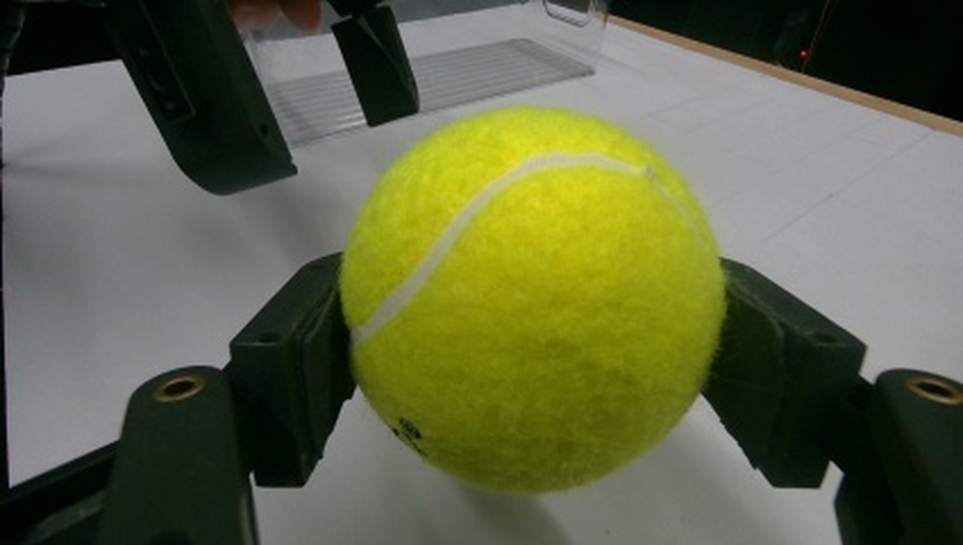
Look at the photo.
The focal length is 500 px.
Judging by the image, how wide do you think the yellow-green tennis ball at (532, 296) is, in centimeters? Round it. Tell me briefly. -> The physical width of the yellow-green tennis ball at (532, 296) comes out to 5 cm.
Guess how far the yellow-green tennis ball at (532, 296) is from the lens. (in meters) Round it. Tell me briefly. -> The yellow-green tennis ball at (532, 296) sits 0.05 m from the camera.
